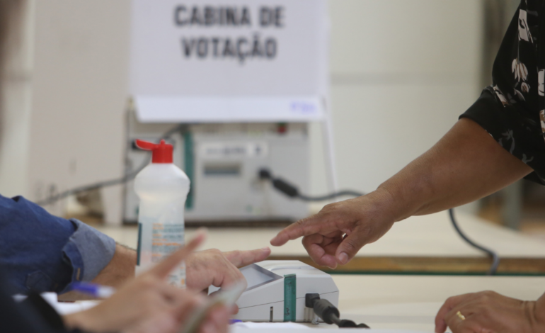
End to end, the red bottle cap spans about fifty-nine millimetres.
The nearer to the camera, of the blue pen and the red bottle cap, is the blue pen.
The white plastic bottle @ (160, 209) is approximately sixty-four millimetres in width.
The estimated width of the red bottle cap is thirty-seven millimetres.
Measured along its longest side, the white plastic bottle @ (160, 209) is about two hundred six millimetres.
